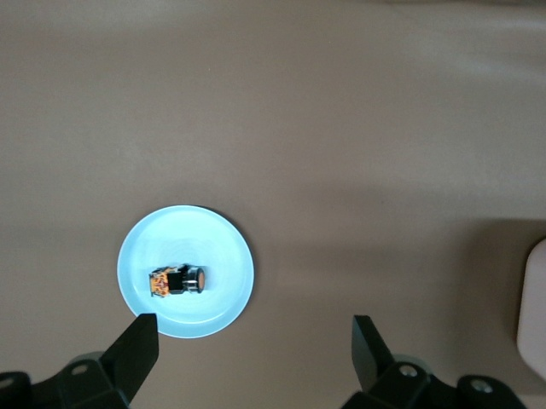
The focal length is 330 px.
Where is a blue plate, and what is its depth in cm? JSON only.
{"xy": [177, 234], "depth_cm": 45.4}
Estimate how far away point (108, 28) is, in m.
0.433
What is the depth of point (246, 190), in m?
0.453
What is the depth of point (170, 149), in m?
0.448
